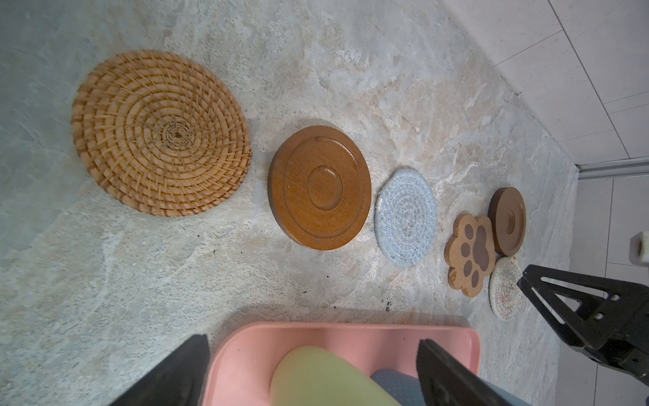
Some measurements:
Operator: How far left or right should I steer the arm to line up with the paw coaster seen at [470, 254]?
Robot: right by 23.9 centimeters
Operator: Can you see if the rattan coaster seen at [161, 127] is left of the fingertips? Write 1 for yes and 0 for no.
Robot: 1
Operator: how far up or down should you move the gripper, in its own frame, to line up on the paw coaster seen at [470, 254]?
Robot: down by 11.6 centimeters
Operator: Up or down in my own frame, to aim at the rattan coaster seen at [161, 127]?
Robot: up
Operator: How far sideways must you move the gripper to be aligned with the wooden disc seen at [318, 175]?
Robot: right by 0.7 centimeters
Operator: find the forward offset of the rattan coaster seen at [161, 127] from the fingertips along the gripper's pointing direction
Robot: about 10.7 centimeters
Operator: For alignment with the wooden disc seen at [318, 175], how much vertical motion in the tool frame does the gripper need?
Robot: up by 2.1 centimeters
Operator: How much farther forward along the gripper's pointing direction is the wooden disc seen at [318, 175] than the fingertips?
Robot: about 15.0 centimeters
